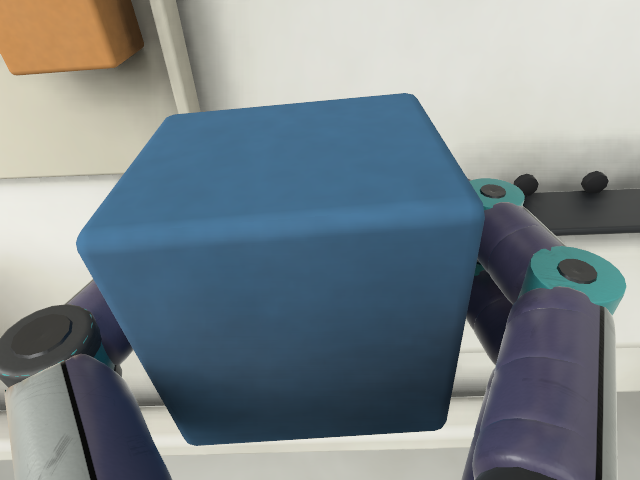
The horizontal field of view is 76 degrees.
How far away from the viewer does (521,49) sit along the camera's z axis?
276 mm

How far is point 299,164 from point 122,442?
50mm

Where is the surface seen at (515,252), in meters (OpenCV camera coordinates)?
(0.037, 0.002, 0.079)

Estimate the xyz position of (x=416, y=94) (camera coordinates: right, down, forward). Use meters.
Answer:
(0.069, -0.104, 0.294)

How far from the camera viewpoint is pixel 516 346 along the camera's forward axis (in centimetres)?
6.2

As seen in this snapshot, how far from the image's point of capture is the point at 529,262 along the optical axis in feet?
0.244

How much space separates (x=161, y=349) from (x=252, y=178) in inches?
1.32

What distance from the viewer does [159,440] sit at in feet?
1.549

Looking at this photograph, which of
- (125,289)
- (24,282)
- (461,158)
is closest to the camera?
(125,289)

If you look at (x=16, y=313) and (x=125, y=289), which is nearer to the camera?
(x=125, y=289)

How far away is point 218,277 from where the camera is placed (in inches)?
2.41

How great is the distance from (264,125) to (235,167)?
1.8 cm

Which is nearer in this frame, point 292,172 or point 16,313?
point 292,172

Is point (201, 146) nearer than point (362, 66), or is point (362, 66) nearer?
point (201, 146)

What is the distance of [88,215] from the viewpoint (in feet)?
1.166

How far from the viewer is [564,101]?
29.8cm

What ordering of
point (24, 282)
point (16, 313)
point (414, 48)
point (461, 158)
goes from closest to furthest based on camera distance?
1. point (414, 48)
2. point (461, 158)
3. point (24, 282)
4. point (16, 313)

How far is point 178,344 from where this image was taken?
7.0 cm

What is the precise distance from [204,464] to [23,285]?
106.2 centimetres

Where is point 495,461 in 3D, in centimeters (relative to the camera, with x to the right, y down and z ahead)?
(2.1, 2.7, 5.0)

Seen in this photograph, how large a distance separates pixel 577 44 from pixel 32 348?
0.335m

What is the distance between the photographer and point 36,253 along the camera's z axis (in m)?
0.381

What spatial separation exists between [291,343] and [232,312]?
0.040 feet
